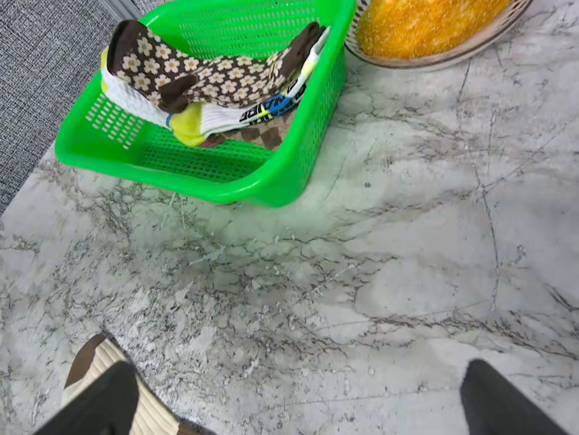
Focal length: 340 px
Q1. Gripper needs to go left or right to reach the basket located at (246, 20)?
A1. left

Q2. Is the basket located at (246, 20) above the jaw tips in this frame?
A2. yes

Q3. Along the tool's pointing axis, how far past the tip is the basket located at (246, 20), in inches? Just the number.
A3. 17.0

